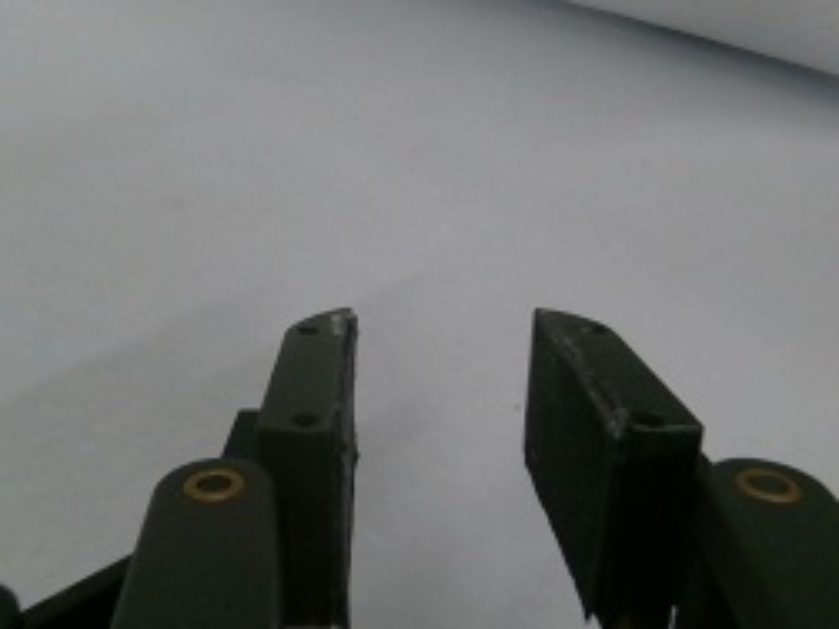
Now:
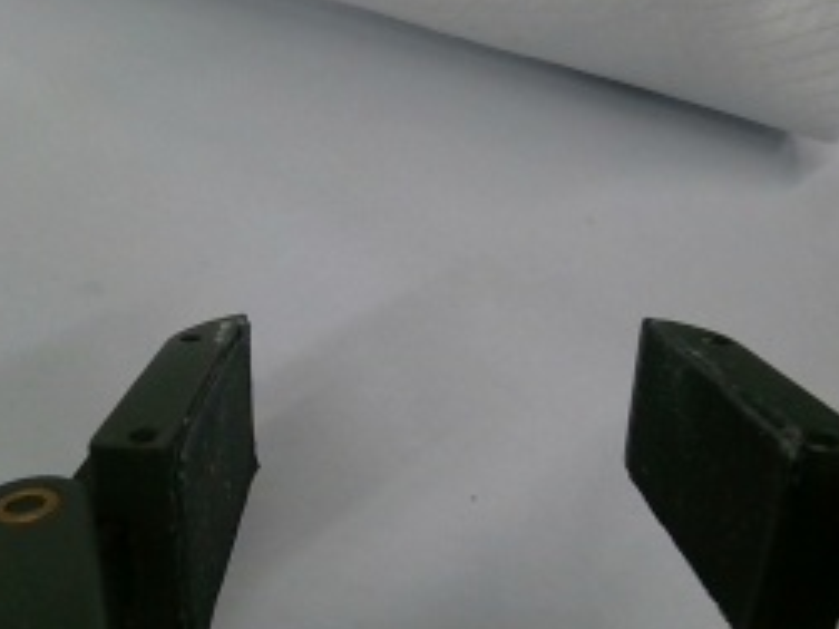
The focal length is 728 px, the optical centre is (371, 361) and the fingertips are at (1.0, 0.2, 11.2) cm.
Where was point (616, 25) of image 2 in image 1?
out of view
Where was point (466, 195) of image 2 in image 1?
[527, 147]
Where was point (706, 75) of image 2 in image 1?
[769, 22]
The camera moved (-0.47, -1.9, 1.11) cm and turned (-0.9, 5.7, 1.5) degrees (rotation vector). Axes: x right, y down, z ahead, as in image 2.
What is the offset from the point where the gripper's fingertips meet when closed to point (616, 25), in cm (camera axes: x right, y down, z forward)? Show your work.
In image 1: out of view, so can't triangulate
Depth ~ 17.6 cm
Right of the camera = (x - centre x) * depth / focal length = (616 - 371) * 17.6 / 728 = 5.9 cm
Down from the camera = (y - centre y) * depth / focal length = (25 - 361) * 17.6 / 728 = -8.1 cm
From the fingertips = (right, down, depth) - fingertips = (5.9, -8.1, 17.6) - (1.0, 0.2, 11.2) = (4.9, -8.3, 6.4) cm
Between the fingers? no
